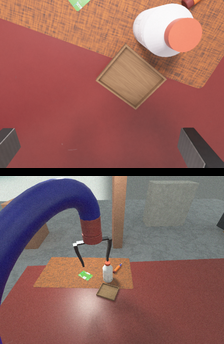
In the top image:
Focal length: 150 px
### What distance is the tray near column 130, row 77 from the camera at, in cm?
That's 29.4 centimetres.

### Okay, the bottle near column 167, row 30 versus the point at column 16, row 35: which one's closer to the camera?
The bottle near column 167, row 30 is in front.

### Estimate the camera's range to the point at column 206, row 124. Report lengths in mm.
I'd say 345 millimetres.

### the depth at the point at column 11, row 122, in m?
The point at column 11, row 122 sits about 0.339 metres away.

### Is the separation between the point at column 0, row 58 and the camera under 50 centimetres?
Yes.

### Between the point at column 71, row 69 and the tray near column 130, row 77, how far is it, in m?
It's about 0.116 metres.

